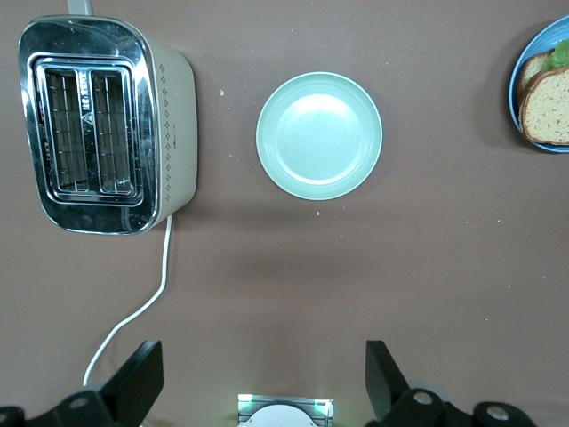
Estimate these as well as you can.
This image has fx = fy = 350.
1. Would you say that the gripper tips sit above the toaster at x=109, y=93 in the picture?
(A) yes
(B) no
B
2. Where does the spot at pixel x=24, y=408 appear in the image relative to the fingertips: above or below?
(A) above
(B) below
B
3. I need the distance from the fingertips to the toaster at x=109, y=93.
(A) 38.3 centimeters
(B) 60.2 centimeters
A
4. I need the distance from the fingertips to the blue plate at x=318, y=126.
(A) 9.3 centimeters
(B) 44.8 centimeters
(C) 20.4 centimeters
B
